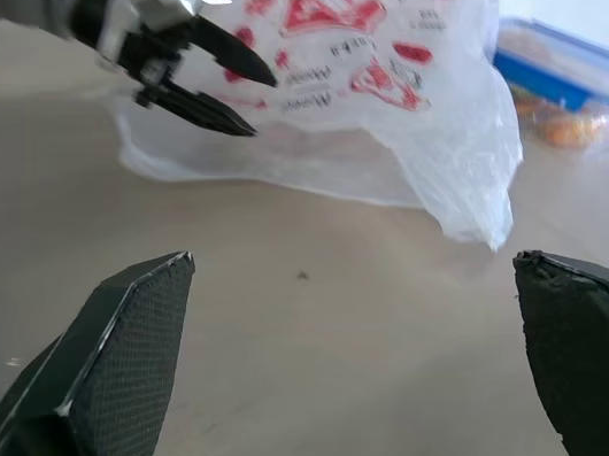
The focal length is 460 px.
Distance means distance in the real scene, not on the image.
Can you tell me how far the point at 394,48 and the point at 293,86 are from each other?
0.091m

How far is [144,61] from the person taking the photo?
0.312 m

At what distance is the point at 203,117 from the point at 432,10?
22.7 cm

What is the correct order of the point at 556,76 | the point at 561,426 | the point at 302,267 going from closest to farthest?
the point at 561,426 < the point at 302,267 < the point at 556,76

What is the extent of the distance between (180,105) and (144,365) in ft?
0.961

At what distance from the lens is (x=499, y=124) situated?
1.059ft

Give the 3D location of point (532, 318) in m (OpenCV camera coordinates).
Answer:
(0.046, 0.018, 0.090)

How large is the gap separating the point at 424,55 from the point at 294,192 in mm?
157

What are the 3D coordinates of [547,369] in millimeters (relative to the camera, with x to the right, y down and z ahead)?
(46, 27, 84)

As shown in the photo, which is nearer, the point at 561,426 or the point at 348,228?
the point at 561,426

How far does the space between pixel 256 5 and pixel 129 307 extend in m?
0.422

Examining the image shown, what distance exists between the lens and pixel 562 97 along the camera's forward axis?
0.433 m

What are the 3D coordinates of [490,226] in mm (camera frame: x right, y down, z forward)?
(122, -1, 294)

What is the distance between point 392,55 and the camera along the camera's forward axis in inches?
14.74

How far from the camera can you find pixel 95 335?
0.063m

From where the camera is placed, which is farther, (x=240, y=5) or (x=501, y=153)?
(x=240, y=5)

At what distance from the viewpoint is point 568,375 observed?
7.7 cm

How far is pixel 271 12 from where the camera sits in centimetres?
41.8

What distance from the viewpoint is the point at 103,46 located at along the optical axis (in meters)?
0.309

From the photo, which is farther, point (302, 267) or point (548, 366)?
point (302, 267)

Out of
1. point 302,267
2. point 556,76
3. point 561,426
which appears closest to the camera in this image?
point 561,426

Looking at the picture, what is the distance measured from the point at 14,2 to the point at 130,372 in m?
0.343

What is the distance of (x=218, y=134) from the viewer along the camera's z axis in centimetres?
40.6
